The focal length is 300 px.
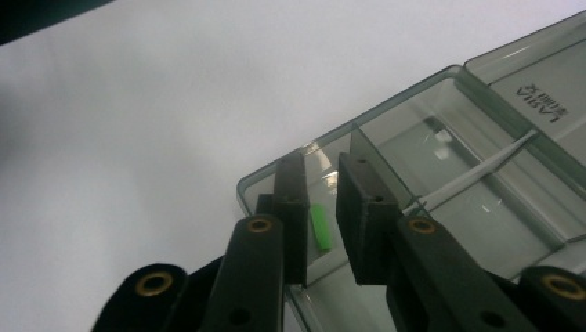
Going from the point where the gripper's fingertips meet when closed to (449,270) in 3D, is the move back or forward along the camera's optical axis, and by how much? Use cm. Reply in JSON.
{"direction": "back", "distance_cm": 5.5}

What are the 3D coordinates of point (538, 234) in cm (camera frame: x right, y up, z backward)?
(12.5, -3.5, -15.1)

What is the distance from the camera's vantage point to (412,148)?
0.590ft

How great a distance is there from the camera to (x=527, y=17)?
0.707 feet

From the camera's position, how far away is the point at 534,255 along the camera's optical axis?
0.148 m

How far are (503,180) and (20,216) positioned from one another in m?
0.292

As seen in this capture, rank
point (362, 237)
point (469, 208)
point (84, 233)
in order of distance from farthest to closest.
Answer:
point (84, 233) > point (469, 208) > point (362, 237)

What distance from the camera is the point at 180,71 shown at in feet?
0.756

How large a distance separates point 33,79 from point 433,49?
314mm

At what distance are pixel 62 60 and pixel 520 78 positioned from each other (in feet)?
1.115

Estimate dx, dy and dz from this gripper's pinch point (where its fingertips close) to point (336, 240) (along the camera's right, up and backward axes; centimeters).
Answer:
(1.5, -3.3, -4.8)

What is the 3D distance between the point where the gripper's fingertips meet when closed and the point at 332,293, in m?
0.069

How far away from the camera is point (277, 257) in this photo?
6.1cm

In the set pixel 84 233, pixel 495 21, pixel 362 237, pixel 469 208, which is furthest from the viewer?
pixel 495 21

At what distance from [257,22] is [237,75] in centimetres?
5.7

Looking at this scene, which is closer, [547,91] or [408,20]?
[547,91]

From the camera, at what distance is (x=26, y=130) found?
0.222 m

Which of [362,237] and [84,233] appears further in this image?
[84,233]

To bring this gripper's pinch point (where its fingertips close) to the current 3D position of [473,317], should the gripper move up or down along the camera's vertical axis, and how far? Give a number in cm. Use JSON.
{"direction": "down", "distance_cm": 1.7}

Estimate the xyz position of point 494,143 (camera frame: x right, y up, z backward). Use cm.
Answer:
(11.5, 1.3, -17.0)

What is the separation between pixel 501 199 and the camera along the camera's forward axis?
6.30 inches

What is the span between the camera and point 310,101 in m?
0.204

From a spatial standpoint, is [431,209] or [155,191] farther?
[155,191]

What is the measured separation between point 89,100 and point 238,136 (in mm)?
127

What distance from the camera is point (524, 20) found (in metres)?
0.215

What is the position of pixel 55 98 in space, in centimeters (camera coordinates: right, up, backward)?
(-18.4, 5.2, -23.2)

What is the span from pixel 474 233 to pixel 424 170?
0.041 metres
